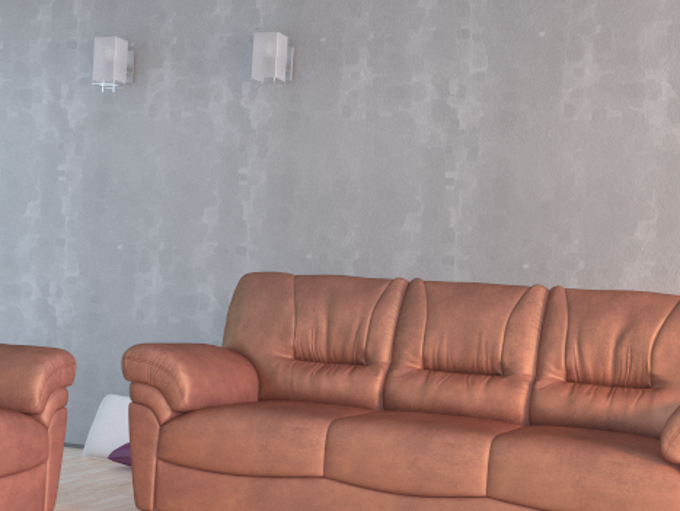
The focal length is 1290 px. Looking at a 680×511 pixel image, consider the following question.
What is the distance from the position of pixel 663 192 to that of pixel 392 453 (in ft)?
7.05

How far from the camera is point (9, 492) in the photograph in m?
4.14

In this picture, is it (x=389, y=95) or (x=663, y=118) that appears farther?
(x=389, y=95)

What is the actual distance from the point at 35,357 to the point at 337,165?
7.59 feet

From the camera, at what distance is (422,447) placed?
4257 mm

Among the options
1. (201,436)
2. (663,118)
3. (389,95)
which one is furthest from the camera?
(389,95)

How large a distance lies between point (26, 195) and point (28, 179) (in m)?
0.09

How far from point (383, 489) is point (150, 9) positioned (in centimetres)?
333

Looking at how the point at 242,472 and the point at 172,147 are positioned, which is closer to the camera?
the point at 242,472

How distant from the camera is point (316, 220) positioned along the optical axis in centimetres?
631

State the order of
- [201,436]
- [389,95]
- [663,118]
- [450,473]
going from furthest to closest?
[389,95], [663,118], [201,436], [450,473]

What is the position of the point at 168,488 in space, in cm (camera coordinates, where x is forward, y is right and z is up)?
(457, -62, -84)

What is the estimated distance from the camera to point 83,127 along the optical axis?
22.2 feet

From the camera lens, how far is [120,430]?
6.24 metres

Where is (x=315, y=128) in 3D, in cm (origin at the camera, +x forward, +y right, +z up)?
(633, -12, 61)

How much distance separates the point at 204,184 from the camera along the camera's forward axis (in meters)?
6.51

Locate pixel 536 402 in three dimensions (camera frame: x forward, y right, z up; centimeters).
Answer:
(476, 71, -54)

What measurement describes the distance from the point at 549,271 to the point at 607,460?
194cm

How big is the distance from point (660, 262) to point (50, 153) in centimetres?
317

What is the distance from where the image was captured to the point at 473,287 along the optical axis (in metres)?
5.10

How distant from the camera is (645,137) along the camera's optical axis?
582cm

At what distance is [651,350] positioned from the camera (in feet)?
15.6

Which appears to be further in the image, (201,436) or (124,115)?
(124,115)
